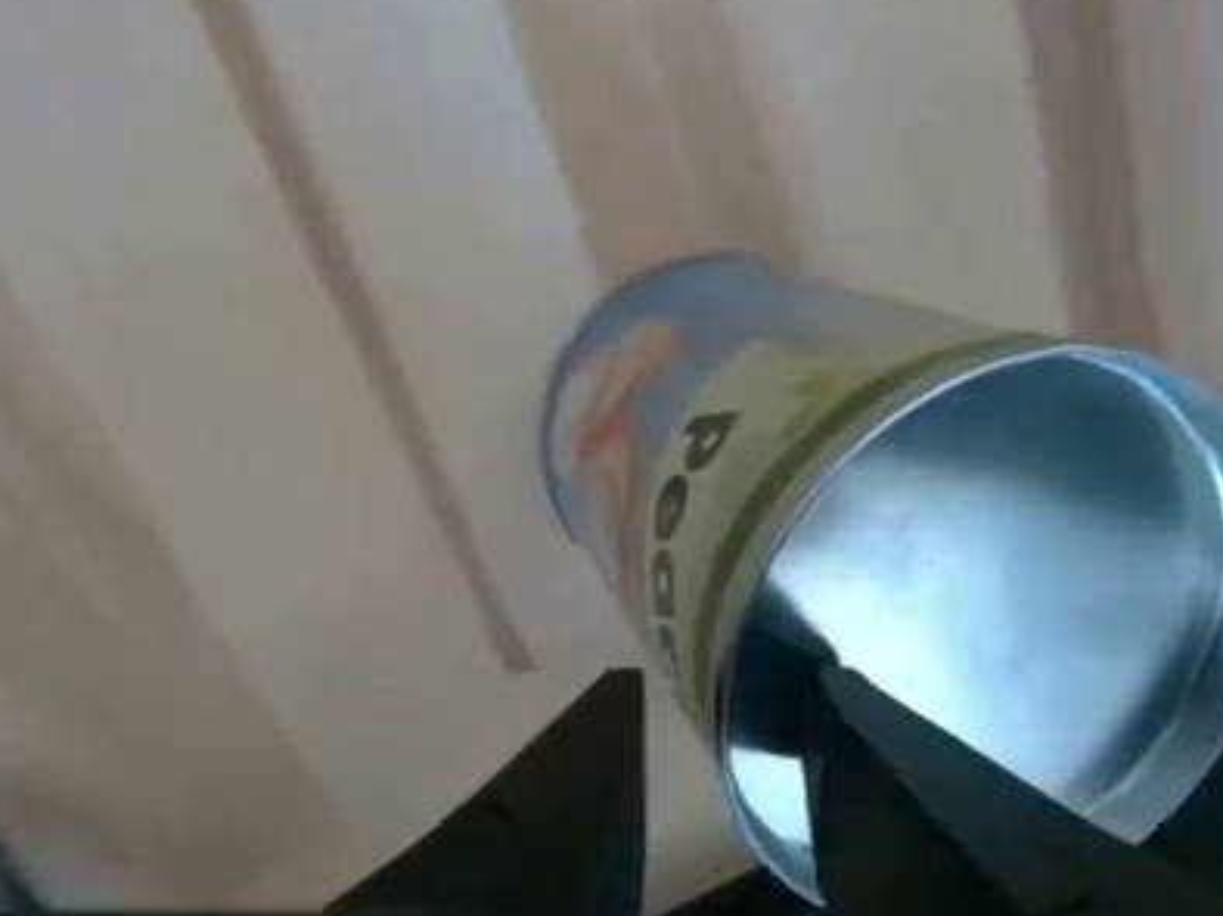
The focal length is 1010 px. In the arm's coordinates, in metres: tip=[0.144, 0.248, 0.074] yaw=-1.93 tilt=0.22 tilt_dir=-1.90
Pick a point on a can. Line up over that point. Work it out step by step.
Can: pixel (873, 510)
Spot straight below the gripper: (728, 717)
Error right in the picture ≈ 0.015 m
Error up in the picture ≈ 0.023 m
Picture right, in the arm's axes = (cos(yaw), sin(yaw)) = (cos(-1.93), sin(-1.93)) = (-0.352, -0.936)
Picture up, in the arm's axes = (-sin(yaw), cos(yaw)) = (0.936, -0.352)
Move = error right × picture right + error up × picture up = 0.015 × (-0.352, -0.936) + 0.023 × (0.936, -0.352) = (0.016, -0.022) m
New position = tip + move = (0.144, 0.248) + (0.016, -0.022) = (0.160, 0.226) m
Length of the move = √(0.016² + (-0.022)²) = 0.027 m
Lined up before the move (within 0.02 m)? 0.027 ≥ 0.02, so no
